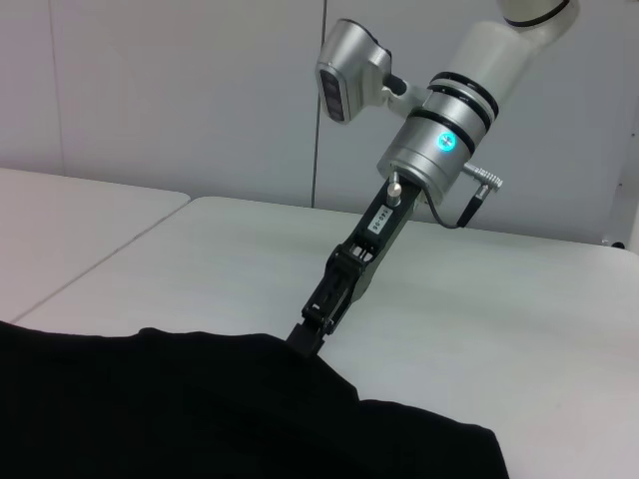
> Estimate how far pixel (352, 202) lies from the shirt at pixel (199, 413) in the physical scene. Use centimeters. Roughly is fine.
About 48 centimeters, straight-line.
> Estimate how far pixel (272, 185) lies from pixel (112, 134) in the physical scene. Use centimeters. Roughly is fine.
About 23 centimeters, straight-line.
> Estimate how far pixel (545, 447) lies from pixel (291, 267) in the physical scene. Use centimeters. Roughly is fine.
About 31 centimeters, straight-line.
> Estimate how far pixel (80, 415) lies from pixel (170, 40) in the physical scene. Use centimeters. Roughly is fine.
About 54 centimeters, straight-line.
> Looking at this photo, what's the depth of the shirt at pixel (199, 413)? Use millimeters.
It's roughly 388 millimeters from the lens.
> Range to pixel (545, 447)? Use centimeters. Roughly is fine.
Estimated at 39 centimeters.
